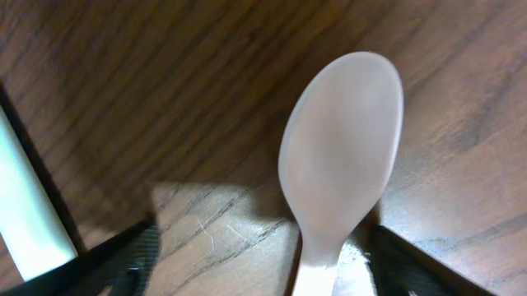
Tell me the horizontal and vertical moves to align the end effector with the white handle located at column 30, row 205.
left by 77 mm, up by 17 mm
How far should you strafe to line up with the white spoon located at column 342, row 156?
right by 24 mm
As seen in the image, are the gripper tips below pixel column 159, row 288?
no
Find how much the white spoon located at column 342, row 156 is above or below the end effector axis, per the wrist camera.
up by 36 mm
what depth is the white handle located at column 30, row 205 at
88 mm
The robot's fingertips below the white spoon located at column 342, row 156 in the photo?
yes
